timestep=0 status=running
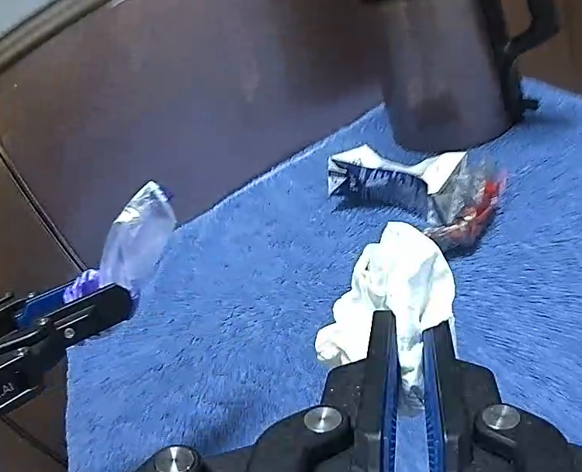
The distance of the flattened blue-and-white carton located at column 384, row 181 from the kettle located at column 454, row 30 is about 6.0 inches.
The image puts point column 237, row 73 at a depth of 20.5 inches.
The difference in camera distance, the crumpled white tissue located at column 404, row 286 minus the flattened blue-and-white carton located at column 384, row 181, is -10.6 inches.
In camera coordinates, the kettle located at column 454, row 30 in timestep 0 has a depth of 15.0 inches.
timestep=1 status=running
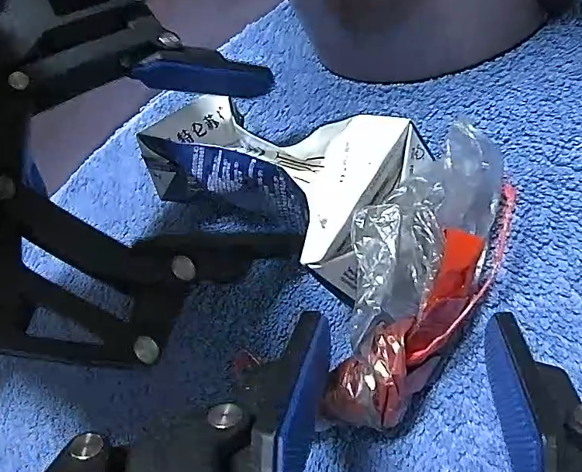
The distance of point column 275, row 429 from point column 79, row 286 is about 8.4 inches.
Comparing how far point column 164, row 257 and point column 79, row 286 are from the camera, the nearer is point column 164, row 257.
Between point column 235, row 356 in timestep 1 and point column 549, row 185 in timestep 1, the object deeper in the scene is point column 235, row 356 in timestep 1.
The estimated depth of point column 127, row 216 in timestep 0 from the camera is 9.5 inches.
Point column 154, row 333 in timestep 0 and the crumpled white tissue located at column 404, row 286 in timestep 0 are 13.5 inches apart.
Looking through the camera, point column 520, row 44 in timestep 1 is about 7.1 inches away.
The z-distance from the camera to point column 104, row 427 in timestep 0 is 14.3 inches.
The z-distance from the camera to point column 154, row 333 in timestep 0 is 16.9 inches.
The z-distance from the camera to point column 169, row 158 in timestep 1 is 7.6 inches.
